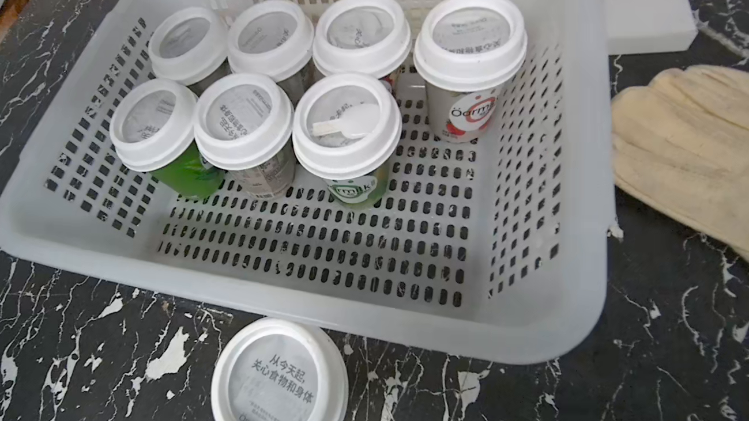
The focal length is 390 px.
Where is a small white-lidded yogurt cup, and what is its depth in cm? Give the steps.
Pixel: (279, 375)
Opposite edges: (212, 380), (345, 410)
Apparent size = sqrt((345 - 212)^2 + (410 - 380)^2) = 136 px
True size: about 6.9 cm
Depth = focal length * true size / apparent size = 390 * 6.9 / 136 = 19.8 cm
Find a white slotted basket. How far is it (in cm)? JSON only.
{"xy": [464, 269], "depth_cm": 27.1}
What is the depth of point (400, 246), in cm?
28.8
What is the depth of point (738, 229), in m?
0.24
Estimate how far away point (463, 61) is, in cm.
24.3
